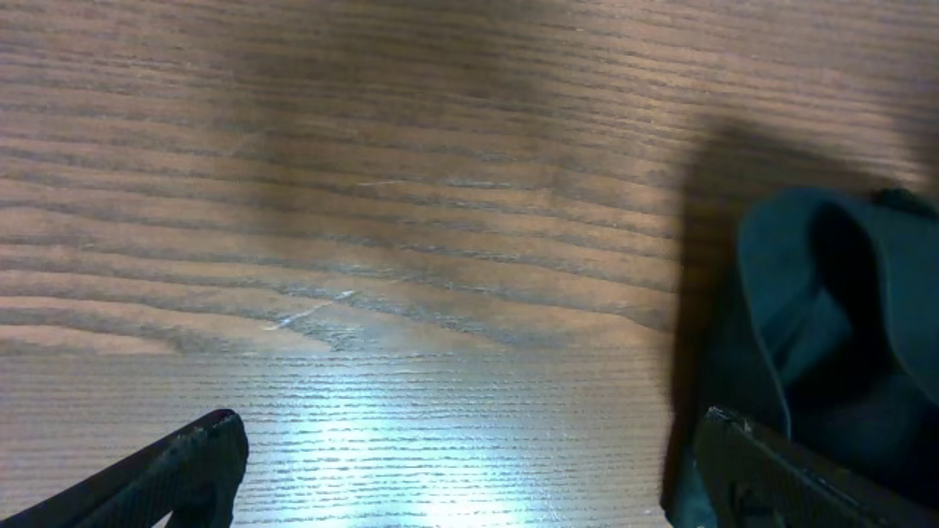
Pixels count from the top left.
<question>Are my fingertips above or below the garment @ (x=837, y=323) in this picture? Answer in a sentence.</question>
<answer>In the picture, the fingertips are below the garment @ (x=837, y=323).</answer>
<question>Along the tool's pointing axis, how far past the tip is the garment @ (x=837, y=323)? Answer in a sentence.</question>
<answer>It's 12.0cm.</answer>
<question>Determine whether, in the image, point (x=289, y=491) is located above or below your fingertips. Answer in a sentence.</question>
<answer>Point (x=289, y=491) appears below the fingertips in the image.</answer>
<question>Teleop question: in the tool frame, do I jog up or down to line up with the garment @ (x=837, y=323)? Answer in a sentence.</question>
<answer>Go down.</answer>
